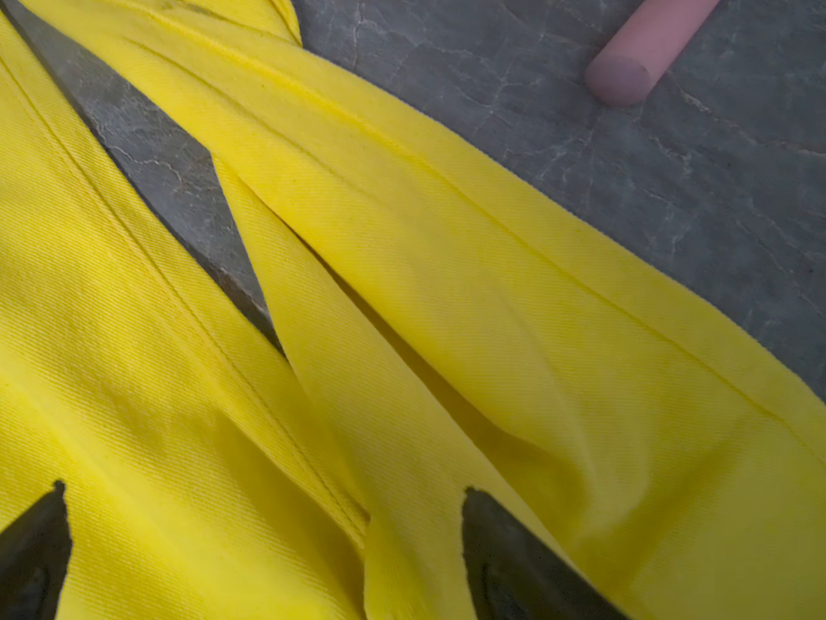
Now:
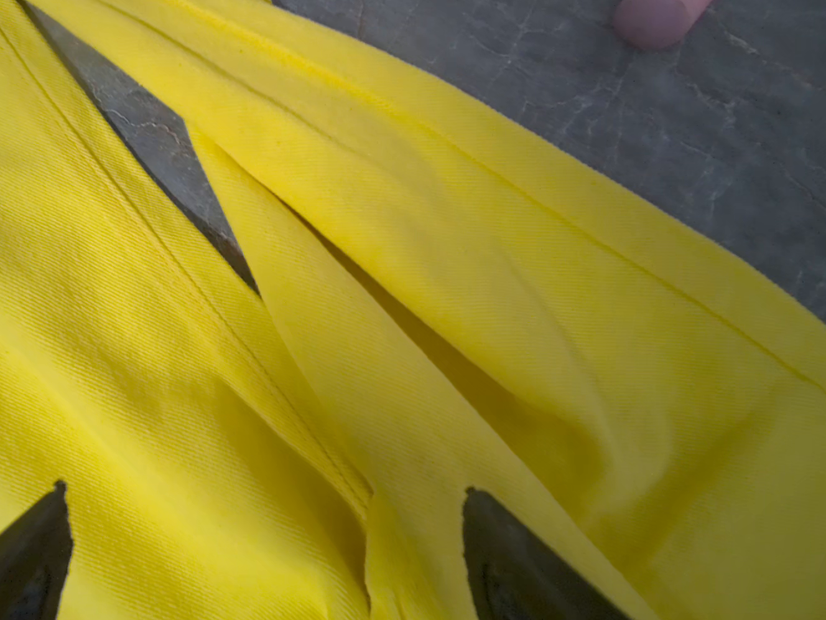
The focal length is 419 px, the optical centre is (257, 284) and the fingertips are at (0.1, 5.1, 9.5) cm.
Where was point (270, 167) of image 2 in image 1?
[286, 204]
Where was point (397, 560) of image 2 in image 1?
[396, 584]
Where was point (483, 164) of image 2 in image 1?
[480, 206]
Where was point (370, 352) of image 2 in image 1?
[377, 380]
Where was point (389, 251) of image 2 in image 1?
[395, 287]
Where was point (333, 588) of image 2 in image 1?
[333, 617]
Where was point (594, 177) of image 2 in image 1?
[573, 220]
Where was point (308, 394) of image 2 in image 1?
[308, 425]
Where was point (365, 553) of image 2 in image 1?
[363, 581]
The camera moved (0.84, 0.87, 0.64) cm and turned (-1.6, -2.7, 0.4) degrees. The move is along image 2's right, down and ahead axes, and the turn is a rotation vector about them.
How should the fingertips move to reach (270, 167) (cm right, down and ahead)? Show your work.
Match in image 1: (286, 204)
Lens distortion: small, but non-square pixels can throw off triangulation
Depth ≈ 17.4 cm
Right of the camera ≈ 0.5 cm
Down from the camera ≈ -4.5 cm
Offset = (right, down, depth) − fingertips = (0.5, -4.5, 17.4) − (0.1, 5.1, 9.5) = (0.4, -9.6, 7.9) cm
Would the fingertips close on that exact spot? no
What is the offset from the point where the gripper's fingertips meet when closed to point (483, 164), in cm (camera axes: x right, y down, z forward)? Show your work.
Match in image 1: (480, 206)
Lens distortion: small, but non-square pixels can throw off triangulation
Depth ≈ 17.5 cm
Right of the camera ≈ 9.5 cm
Down from the camera ≈ -4.7 cm
Offset = (right, down, depth) − fingertips = (9.5, -4.7, 17.5) − (0.1, 5.1, 9.5) = (9.4, -9.8, 8.0) cm
Would the fingertips close on that exact spot? no
